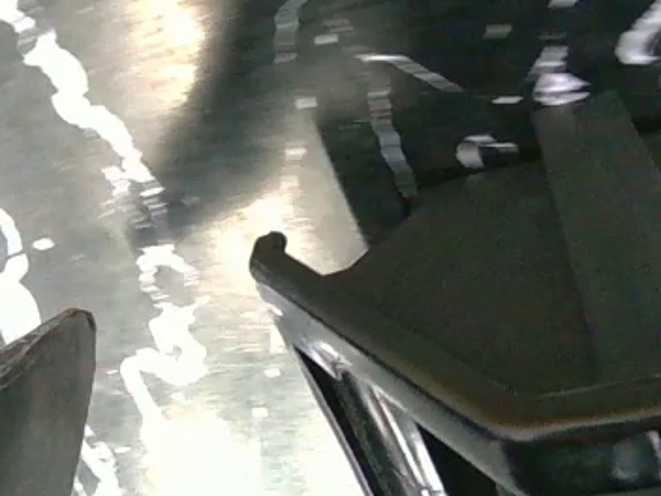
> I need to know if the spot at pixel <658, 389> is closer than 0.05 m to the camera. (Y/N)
N.
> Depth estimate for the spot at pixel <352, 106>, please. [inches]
Around 5.4 in.
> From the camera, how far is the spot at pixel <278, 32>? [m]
Depth: 0.132 m.
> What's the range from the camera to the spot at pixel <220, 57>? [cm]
Depth: 13.6 cm.
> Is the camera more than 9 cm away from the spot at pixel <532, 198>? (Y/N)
Y.
